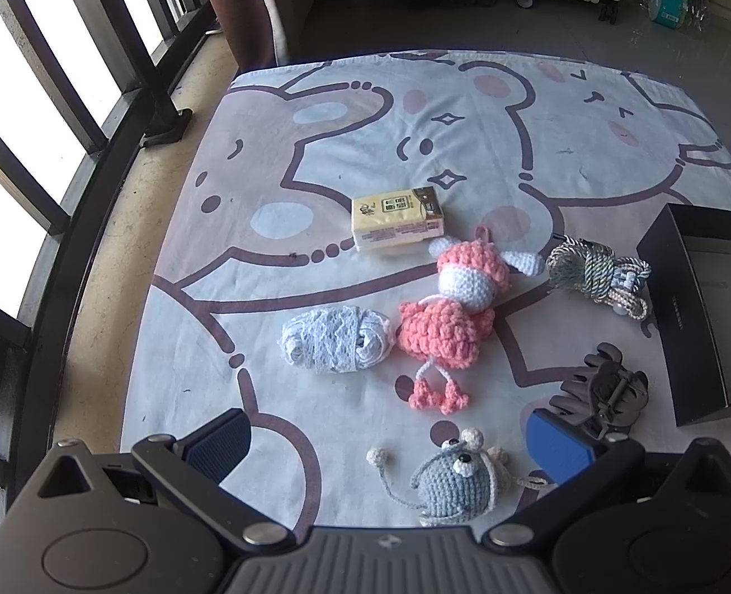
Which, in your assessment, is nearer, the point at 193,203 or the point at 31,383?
the point at 31,383

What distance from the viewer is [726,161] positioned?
1.273 ft

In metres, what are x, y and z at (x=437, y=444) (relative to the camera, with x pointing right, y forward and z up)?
(0.051, 0.283, -0.106)

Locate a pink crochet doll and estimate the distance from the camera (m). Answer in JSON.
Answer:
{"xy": [452, 313], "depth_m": 0.284}

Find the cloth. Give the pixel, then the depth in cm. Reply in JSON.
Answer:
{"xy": [490, 141], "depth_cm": 41.6}

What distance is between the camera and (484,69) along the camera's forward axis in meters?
0.479

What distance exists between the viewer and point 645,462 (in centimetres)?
7.7

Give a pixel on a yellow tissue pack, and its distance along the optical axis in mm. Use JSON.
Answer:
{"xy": [396, 218], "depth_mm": 333}

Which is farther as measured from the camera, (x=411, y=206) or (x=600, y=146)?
(x=600, y=146)

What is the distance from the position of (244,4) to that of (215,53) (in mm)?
298

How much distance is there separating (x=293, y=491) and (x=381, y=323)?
0.141 m

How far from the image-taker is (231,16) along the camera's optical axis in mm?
512

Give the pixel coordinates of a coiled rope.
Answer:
(597, 269)

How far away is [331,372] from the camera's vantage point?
0.319 m

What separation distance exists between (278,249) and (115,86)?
42.3cm

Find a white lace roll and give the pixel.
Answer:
(335, 339)

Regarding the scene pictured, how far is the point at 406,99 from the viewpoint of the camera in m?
0.464

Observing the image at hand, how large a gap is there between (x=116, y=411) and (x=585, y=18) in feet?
4.664

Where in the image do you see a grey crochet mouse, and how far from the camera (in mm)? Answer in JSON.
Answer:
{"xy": [453, 480], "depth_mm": 228}

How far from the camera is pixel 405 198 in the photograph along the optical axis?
351mm

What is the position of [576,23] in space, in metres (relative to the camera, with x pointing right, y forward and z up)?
(0.582, 0.886, 0.789)

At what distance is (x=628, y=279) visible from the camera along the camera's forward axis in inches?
11.34

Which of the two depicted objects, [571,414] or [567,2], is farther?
[567,2]
